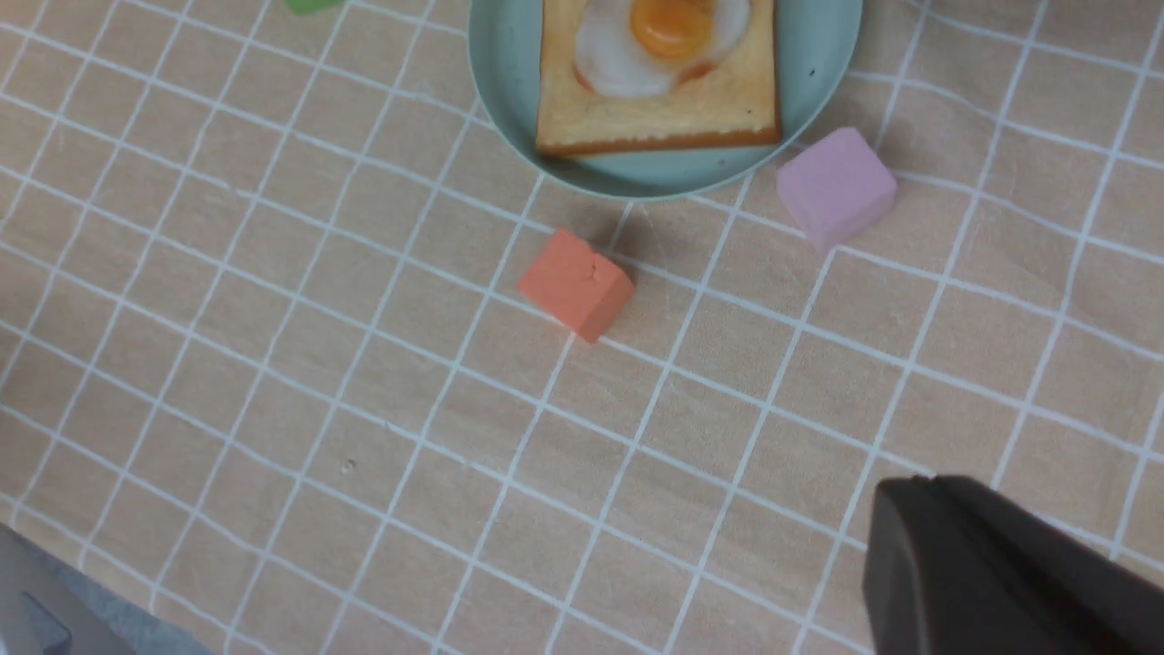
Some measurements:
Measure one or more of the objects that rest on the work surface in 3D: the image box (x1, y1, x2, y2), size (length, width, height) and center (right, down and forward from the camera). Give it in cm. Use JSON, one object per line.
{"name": "orange block", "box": [517, 228, 634, 343], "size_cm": [4.1, 3.4, 3.4], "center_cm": [0.1, -1.6, 37.9]}

